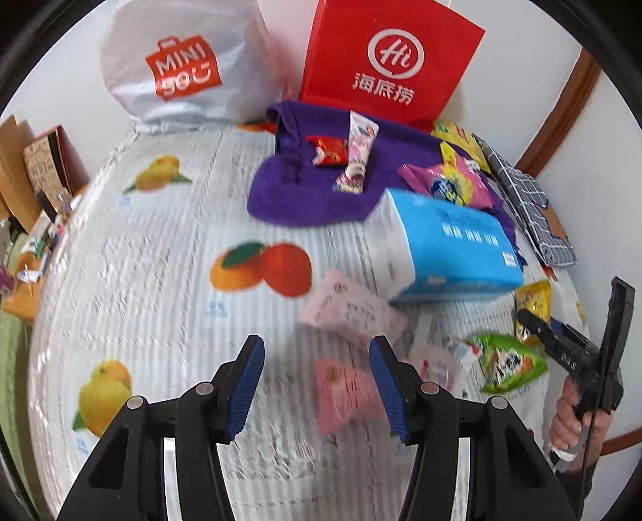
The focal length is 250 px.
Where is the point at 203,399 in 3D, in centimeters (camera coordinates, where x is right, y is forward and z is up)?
(-3.7, 6.8, -4.0)

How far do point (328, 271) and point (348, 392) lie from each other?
0.10 meters

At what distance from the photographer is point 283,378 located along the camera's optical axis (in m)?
0.16

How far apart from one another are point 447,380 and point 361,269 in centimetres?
12.0

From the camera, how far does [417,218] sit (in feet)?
0.58

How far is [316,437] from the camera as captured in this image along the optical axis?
13.9cm

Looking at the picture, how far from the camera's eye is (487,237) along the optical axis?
19.2cm

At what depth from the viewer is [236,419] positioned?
0.233 feet

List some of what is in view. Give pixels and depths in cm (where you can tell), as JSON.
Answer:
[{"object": "white plastic bag", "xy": [181, 64]}, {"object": "pink packet", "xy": [345, 395], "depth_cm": 13.5}, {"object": "purple cloth", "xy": [305, 192], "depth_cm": 19.9}, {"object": "red paper bag", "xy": [385, 68]}]

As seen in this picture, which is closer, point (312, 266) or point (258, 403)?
point (258, 403)

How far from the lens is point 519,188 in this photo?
0.34m

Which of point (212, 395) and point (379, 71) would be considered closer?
point (212, 395)

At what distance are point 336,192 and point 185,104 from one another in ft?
0.83

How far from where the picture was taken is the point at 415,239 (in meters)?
0.17

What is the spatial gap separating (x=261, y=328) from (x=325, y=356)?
51mm

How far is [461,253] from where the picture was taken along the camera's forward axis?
173mm

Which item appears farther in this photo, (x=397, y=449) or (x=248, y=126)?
(x=248, y=126)

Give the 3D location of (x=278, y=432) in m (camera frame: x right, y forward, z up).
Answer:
(-0.025, 0.137, -0.100)
